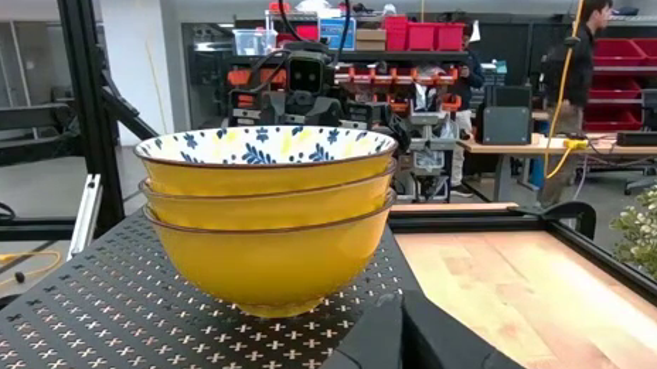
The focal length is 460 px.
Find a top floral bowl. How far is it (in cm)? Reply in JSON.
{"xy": [268, 150], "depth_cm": 27.8}
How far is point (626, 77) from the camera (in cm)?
466.3
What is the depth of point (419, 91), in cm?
295.2
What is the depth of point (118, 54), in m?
4.440
